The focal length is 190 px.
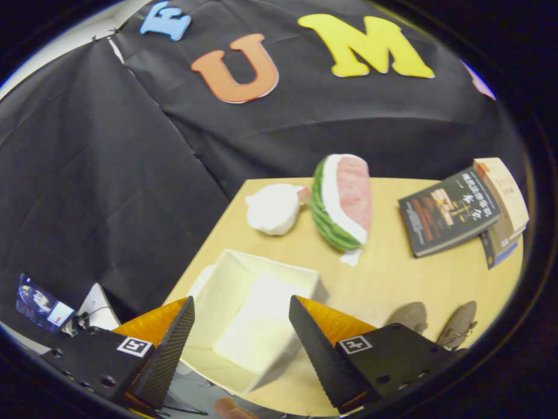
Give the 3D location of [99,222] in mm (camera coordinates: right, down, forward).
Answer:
(-830, 66, 614)

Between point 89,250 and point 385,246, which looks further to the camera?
point 89,250

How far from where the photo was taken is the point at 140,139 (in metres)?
0.69

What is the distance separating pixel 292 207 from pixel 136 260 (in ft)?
2.84

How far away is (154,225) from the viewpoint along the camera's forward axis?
0.83 metres

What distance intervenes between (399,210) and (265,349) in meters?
0.51

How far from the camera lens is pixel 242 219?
65.8cm

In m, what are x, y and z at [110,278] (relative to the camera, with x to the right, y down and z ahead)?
(-0.856, 0.417, 0.660)

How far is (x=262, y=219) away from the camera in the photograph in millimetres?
498

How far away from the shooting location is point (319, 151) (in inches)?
27.40

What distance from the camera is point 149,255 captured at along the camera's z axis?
2.716ft

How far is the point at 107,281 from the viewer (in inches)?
25.28

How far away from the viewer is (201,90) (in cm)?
61.5

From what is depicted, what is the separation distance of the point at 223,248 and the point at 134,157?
0.66 metres

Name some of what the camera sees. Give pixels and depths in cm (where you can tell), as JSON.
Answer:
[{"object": "pale wooden tabletop", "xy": [385, 282], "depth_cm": 34.7}, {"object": "toy watermelon slice", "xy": [341, 200], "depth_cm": 40.5}, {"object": "dark-covered book", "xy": [446, 212]}]

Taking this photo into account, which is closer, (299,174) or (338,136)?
(338,136)

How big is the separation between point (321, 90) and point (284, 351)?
0.74m

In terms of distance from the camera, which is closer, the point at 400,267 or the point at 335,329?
the point at 335,329
